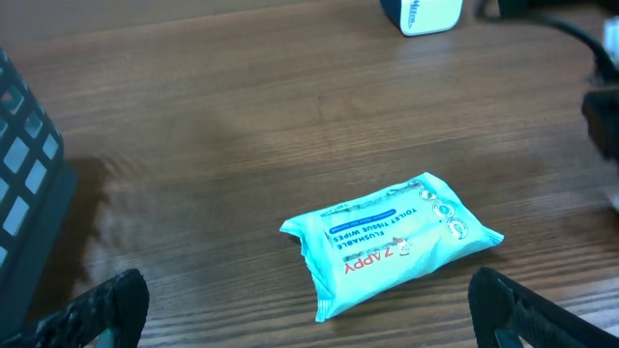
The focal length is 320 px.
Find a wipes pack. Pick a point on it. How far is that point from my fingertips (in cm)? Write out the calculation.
Where the fingertips would meet: pixel (306, 285), depth ≈ 9.5 cm
Wipes pack: pixel (381, 238), depth ≈ 20.6 cm
Forward = object depth - fingertip depth = 20.6 - 9.5 = 11.1 cm
Right of the fingertips ≈ 4.8 cm
Down from the fingertips ≈ 0.8 cm
Straight-line distance = √(forward² + right² + down²) = √(11.1² + 4.8² + 0.8²) = 12.1 cm
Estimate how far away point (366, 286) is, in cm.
18.8
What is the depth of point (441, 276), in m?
0.220
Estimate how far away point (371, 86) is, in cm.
37.3
